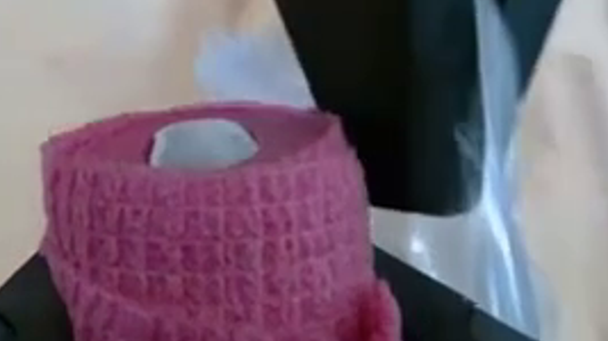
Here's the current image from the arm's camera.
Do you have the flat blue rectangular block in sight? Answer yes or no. no
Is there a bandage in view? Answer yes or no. yes
